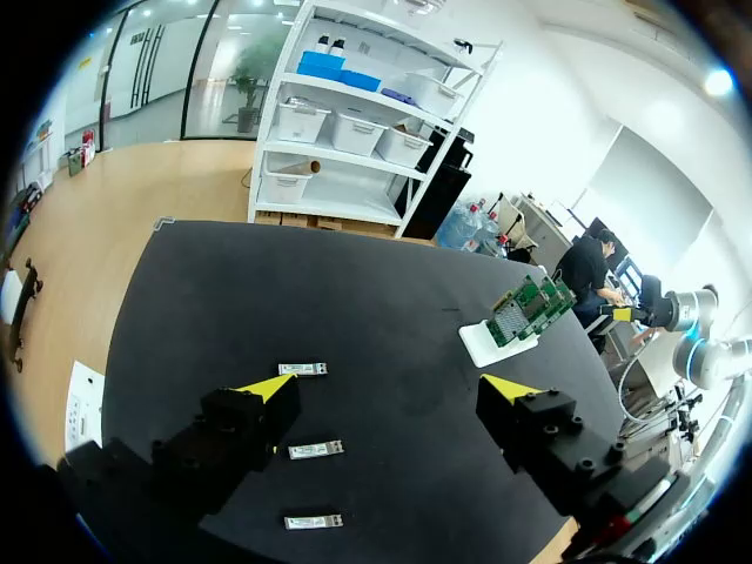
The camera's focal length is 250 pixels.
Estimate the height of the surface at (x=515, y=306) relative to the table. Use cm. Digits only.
10.0
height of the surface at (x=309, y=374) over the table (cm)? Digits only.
0.0
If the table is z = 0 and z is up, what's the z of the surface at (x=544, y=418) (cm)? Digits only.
22.4
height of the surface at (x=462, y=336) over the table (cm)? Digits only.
0.0
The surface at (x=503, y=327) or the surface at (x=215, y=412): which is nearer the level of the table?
surface at (x=503, y=327)
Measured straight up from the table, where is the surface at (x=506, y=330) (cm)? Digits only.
6.3
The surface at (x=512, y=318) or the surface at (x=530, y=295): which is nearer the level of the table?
surface at (x=512, y=318)
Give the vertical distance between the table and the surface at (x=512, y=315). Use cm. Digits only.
8.6
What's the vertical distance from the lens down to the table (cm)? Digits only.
27.0
